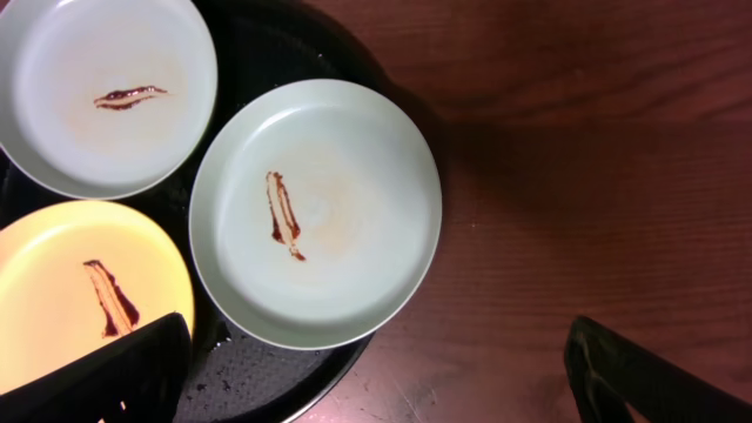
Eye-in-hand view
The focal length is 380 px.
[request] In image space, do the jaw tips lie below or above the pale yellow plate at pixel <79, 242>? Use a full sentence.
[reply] In the picture, the jaw tips are below the pale yellow plate at pixel <79, 242>.
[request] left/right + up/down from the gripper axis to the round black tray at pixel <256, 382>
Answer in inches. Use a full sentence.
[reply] It's 3.3 in to the left and 6.2 in down in the gripper's frame.
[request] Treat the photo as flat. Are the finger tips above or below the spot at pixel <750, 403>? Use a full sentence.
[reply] In the photo, the finger tips are above the spot at pixel <750, 403>.
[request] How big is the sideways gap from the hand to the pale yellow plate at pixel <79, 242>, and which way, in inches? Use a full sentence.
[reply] Lining my fingers up with the pale yellow plate at pixel <79, 242> takes a sideways move of 9.0 in to the left.
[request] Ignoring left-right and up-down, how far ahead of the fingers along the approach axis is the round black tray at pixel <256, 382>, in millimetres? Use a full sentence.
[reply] Along the gripper's pointing direction, the round black tray at pixel <256, 382> lies ahead of the fingertips by 125 mm.
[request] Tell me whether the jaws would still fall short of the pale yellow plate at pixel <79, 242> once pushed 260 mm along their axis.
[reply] no
